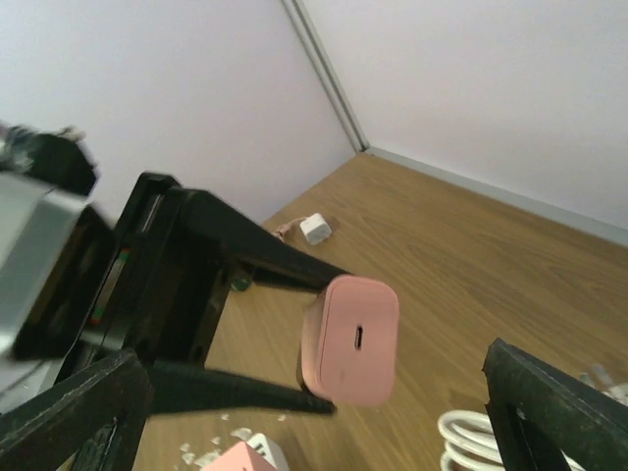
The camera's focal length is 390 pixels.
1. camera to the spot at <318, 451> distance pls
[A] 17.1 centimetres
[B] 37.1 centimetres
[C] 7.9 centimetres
[B]
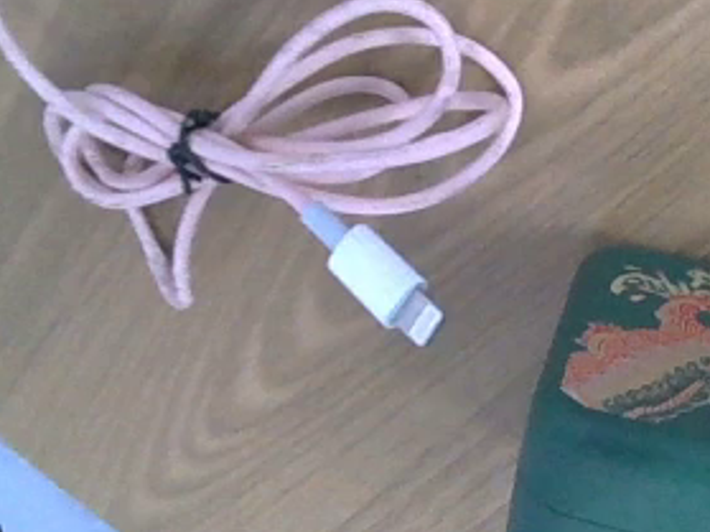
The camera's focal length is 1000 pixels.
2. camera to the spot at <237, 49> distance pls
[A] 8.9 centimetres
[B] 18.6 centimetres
[B]
